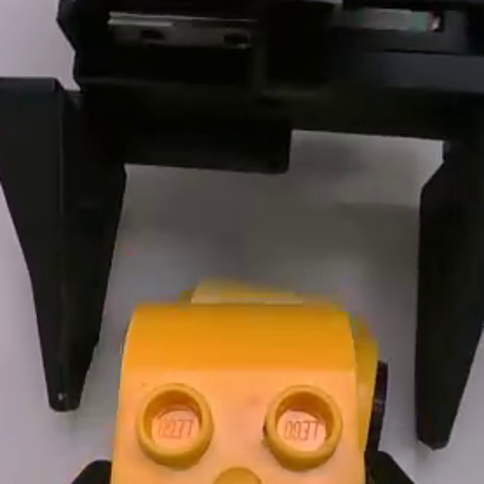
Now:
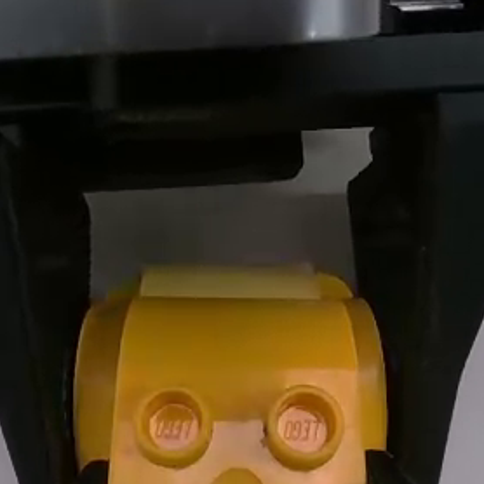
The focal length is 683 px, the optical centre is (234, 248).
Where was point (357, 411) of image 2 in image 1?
moved
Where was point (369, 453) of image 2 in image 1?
on the gripper
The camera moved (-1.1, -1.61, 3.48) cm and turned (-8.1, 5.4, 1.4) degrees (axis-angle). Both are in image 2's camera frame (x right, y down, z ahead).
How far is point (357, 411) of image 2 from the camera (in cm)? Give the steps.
Same point in image 1: it moved, so can't triangulate
Depth ≈ 8.9 cm
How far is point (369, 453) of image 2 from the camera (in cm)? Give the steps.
Same point in image 1: it moves with the camera, so can't triangulate
Depth ≈ 8.9 cm
